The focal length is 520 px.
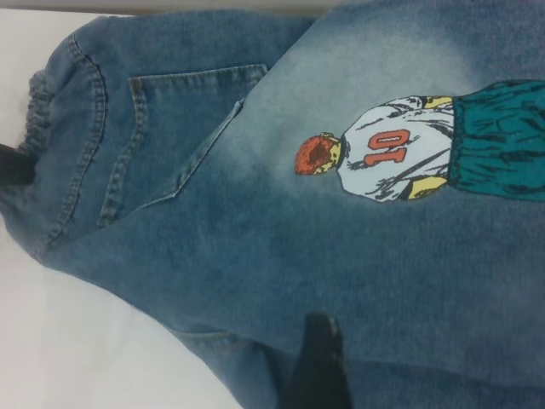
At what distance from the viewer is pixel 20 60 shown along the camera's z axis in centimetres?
55.4

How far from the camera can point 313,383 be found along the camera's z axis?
93 millimetres

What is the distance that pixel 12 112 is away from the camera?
524 mm

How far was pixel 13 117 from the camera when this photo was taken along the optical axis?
521 mm

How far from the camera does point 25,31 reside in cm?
57.0

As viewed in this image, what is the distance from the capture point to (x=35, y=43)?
55.0 centimetres
